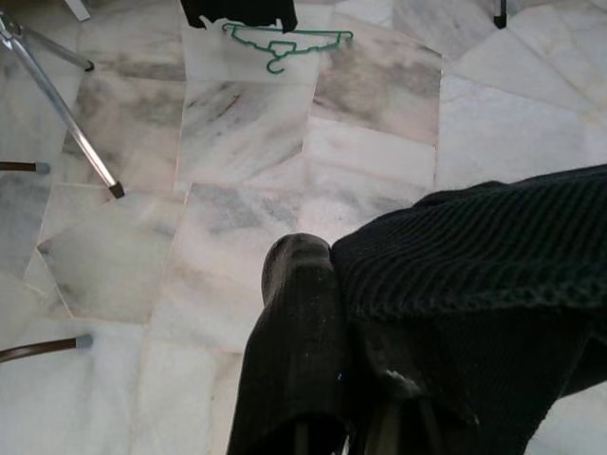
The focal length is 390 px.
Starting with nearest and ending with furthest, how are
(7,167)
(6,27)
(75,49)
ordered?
1. (6,27)
2. (7,167)
3. (75,49)

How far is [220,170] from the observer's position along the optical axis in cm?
85.4

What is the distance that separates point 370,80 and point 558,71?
44.9 centimetres

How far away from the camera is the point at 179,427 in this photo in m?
0.68

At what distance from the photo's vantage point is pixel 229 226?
80.3 cm

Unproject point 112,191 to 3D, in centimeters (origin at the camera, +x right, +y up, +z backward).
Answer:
(-42.9, 7.7, -82.9)

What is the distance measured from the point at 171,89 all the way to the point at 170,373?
0.67 meters

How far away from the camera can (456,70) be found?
931 millimetres

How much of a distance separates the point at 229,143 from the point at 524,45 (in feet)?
2.52

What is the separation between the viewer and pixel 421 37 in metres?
0.98

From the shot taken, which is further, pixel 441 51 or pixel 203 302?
pixel 441 51

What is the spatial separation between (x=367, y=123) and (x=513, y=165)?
0.33m

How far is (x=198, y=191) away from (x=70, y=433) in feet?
1.68

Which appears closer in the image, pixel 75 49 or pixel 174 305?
pixel 174 305

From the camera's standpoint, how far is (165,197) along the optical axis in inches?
32.95

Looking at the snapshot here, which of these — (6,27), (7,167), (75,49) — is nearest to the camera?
(6,27)

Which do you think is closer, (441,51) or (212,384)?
(212,384)

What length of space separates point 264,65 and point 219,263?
52.2 centimetres

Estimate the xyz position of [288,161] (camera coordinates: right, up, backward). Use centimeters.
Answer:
(-4.6, 14.4, -85.6)

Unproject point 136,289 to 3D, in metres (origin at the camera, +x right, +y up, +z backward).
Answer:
(-0.349, -0.128, -0.769)

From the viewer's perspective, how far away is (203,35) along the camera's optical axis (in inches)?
40.09

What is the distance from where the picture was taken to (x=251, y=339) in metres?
0.06

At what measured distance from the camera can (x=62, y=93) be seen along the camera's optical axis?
960 millimetres
